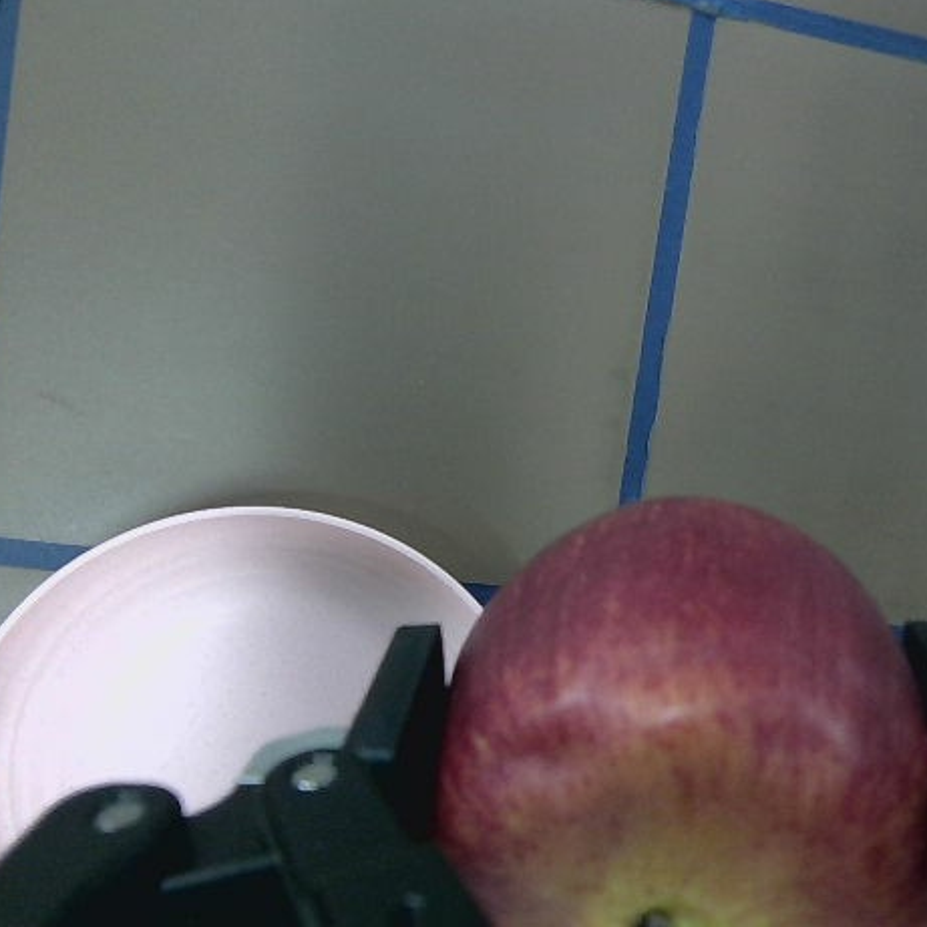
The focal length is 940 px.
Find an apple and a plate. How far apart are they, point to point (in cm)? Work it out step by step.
Apple: pixel (688, 745), depth ~ 11.4 cm
Plate: pixel (214, 634), depth ~ 34.0 cm
Offset across the image ~ 15.5 cm
Depth offset = 34.0 - 11.4 = 22.6 cm
Distance = sqrt(offset across the image**2 + depth offset**2) = sqrt(15.5**2 + 22.6**2) = 27.4 cm
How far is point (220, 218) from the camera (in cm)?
33.6
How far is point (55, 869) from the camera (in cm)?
9.3
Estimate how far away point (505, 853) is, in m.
0.12
